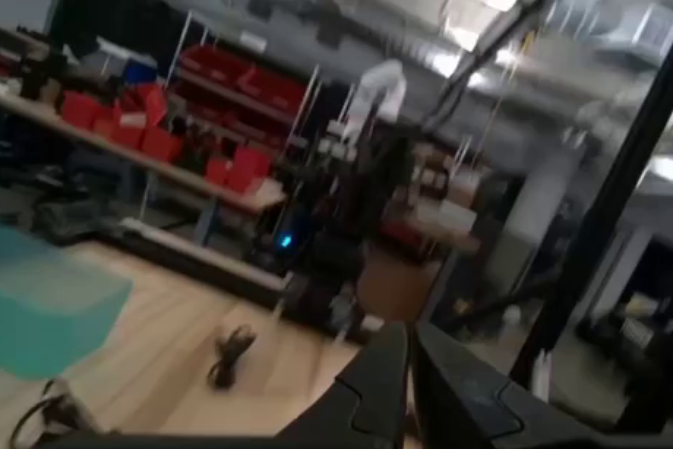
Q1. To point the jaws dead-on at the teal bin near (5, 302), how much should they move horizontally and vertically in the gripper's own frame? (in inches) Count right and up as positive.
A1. -11.8, -3.9

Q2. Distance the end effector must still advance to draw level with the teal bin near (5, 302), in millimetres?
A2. 242

